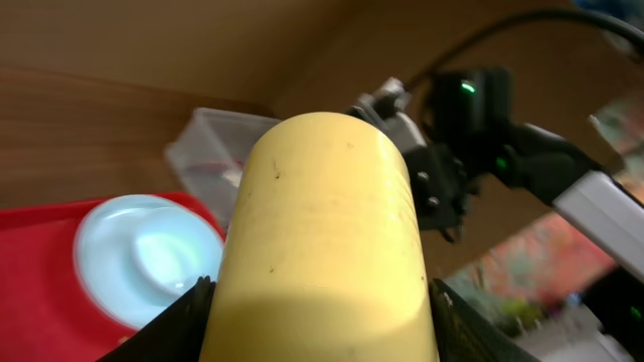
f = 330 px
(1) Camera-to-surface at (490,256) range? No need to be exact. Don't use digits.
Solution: Two thousand two hundred forty-four millimetres.
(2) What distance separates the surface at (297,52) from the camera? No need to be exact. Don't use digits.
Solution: Nine hundred eleven millimetres.
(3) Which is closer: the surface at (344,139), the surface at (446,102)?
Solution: The surface at (344,139).
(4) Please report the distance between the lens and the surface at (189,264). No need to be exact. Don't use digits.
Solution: Four hundred thirty millimetres.
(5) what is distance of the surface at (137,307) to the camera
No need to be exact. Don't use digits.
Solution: Three hundred forty-four millimetres.
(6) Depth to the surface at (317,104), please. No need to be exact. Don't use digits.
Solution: One thousand thirty-one millimetres.
